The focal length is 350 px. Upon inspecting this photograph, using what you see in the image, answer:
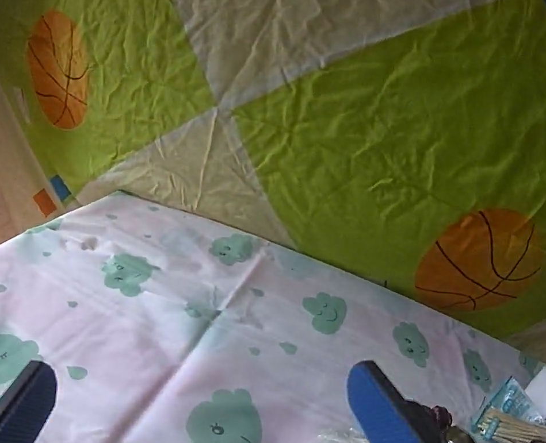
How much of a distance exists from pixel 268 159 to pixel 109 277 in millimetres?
188

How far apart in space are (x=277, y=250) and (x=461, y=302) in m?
0.232

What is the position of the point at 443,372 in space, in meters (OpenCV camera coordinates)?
(0.172, 0.136, 0.291)

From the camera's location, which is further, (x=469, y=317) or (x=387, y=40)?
(x=469, y=317)

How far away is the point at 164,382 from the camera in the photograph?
0.192 m

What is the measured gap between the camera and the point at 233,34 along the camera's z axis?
0.306 m

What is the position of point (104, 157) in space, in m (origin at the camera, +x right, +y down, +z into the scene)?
(-0.213, -0.088, 0.412)

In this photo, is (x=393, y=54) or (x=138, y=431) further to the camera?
(x=393, y=54)

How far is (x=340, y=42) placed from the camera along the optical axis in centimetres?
28.8

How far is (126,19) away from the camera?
320 millimetres

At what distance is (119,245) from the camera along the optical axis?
0.320 meters

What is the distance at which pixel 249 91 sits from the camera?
32.5 centimetres

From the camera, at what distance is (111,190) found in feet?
1.417

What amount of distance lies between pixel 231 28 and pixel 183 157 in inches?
5.96

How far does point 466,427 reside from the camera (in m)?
0.228

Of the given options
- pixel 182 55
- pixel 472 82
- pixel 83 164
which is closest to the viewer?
pixel 472 82

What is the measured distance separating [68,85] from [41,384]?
1.389ft

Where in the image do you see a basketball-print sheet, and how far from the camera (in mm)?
(384, 101), 299 mm
